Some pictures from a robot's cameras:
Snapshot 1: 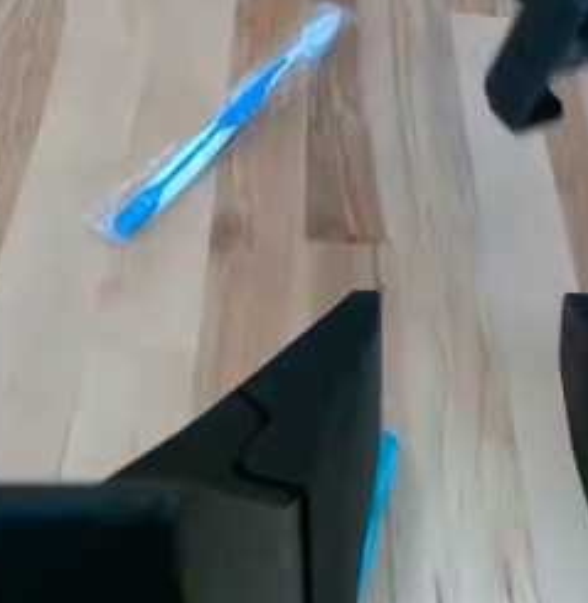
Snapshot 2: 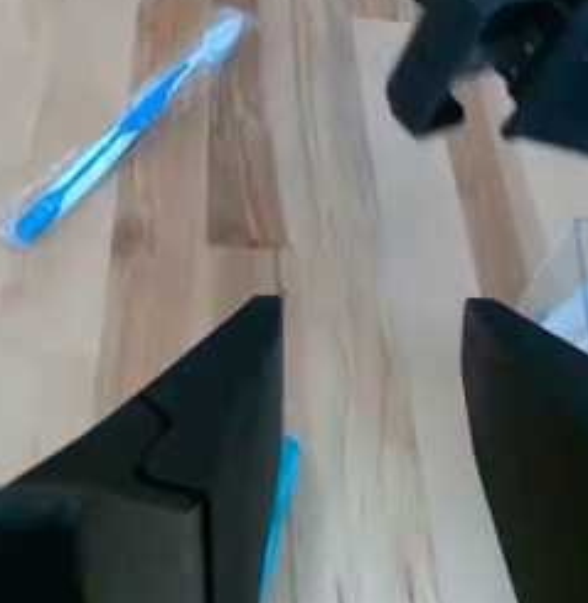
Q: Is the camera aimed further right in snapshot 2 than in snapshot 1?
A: yes
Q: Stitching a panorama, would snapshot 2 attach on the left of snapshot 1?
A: no
